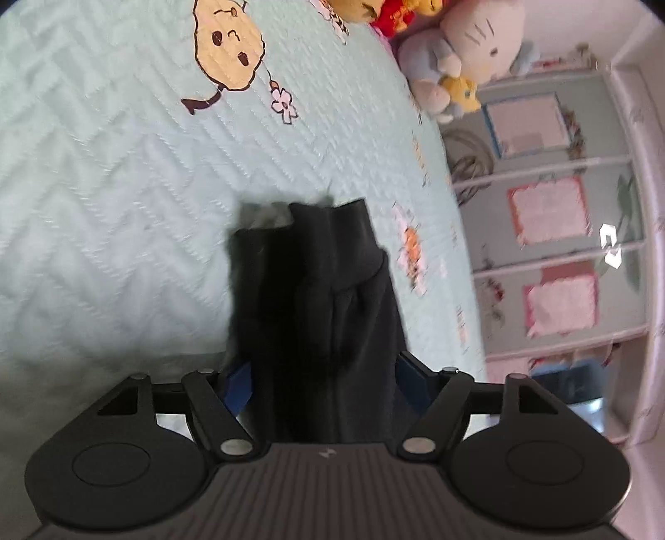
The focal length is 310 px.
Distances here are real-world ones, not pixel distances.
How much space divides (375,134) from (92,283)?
38.3 cm

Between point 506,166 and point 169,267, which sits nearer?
point 169,267

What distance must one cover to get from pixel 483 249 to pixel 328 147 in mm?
2108

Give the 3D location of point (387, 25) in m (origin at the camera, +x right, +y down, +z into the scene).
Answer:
(0.159, -0.685, 0.605)

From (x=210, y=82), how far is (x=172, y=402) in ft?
0.528

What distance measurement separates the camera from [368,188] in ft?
1.050

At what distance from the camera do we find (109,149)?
0.090 metres

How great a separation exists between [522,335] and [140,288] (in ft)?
8.162

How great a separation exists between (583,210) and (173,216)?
2438 mm

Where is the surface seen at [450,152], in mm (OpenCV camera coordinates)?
(876, -929, 1969)

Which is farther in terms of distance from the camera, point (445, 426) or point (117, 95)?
point (117, 95)

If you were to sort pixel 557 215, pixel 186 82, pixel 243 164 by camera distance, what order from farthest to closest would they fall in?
pixel 557 215
pixel 243 164
pixel 186 82

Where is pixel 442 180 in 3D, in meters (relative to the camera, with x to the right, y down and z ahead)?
(0.380, -0.337, 0.947)

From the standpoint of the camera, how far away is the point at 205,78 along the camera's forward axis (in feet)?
0.443

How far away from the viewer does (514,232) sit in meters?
1.898

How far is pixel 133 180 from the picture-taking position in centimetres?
10.0

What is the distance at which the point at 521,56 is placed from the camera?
0.770m

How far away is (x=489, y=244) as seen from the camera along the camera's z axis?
200.1 centimetres

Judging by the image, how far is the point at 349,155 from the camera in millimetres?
288

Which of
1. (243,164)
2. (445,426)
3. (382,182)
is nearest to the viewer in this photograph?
(445,426)

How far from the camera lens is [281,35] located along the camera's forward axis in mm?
208

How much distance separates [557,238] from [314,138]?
88.26 inches

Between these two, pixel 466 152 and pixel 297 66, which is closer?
pixel 297 66
